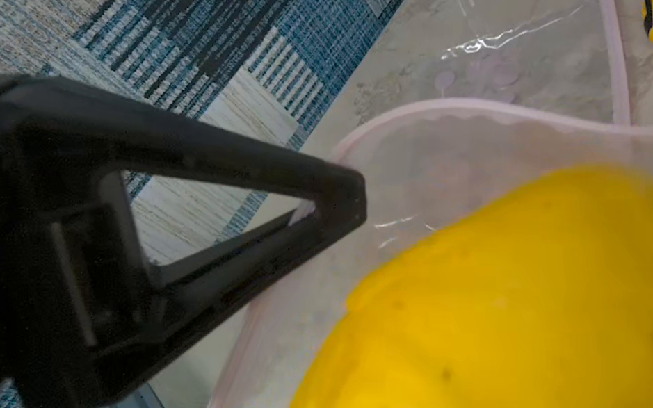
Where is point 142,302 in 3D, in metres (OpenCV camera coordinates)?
(-0.040, 0.022, 0.122)

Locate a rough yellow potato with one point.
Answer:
(528, 400)

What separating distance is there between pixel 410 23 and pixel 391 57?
2.49 inches

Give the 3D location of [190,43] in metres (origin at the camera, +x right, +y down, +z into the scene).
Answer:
(-0.155, -0.181, 0.650)

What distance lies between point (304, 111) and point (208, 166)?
63.3cm

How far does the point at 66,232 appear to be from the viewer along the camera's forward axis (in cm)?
10.8

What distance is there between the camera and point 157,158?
0.114 metres

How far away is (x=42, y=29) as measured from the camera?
57.9cm

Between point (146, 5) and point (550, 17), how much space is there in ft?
1.503

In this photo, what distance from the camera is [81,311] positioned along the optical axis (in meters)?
0.113

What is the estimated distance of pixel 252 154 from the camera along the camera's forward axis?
125mm

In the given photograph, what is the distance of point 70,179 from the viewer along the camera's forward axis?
108 mm

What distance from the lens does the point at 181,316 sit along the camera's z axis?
12.9 cm

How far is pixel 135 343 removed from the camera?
0.121 m

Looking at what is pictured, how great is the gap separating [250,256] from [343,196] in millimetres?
30
